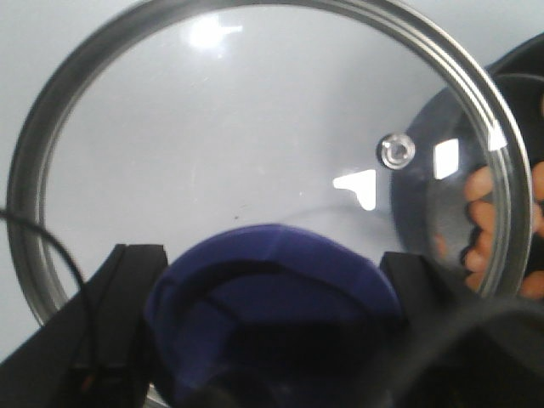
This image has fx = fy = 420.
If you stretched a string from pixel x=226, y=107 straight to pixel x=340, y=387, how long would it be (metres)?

Best guess: 0.219 m.

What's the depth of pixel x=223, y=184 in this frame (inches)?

Roughly 11.0 in from the viewpoint.

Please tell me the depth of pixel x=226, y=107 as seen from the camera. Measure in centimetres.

27.7 cm.

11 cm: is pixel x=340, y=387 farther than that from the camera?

no

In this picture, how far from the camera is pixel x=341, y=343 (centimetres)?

The depth is 8.6 cm.

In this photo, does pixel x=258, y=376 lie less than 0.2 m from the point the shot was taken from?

yes

